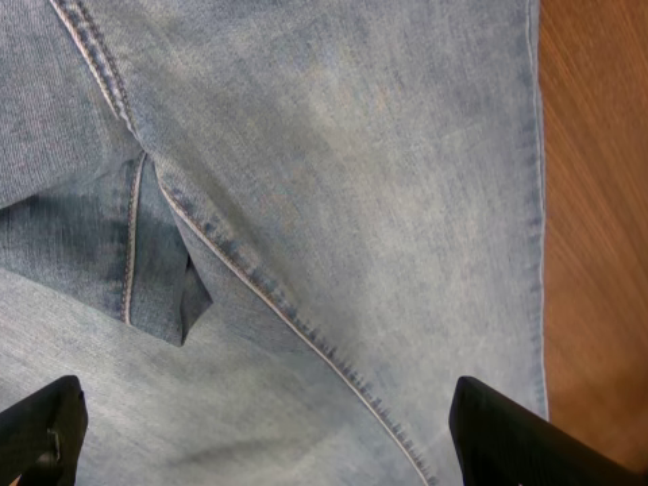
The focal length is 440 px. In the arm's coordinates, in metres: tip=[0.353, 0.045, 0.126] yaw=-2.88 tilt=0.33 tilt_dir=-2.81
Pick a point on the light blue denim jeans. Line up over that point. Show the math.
Light blue denim jeans: pixel (192, 200)
Spot straight below the gripper: (179, 200)
Offset right in the image ≈ 0.006 m
Offset up in the image ≈ -0.001 m
Image right, in the arm's axes = (cos(yaw), sin(yaw)) = (cos(-2.88), sin(-2.88)) = (-0.966, -0.259)
Image up, in the arm's axes = (-sin(yaw), cos(yaw)) = (0.259, -0.966)
Move = offset right × image right + offset up × image up = 0.006 × (-0.966, -0.259) + (-0.001) × (0.259, -0.966) = (-0.006, -0.001) m
Target = tip + move = (0.353, 0.045) + (-0.006, -0.001) = (0.347, 0.044) m
Length of the move = √((-0.006)² + (-0.001)²) = 0.006 m
Lined up already (within 0.02 m)? 0.006 < 0.02, so yes
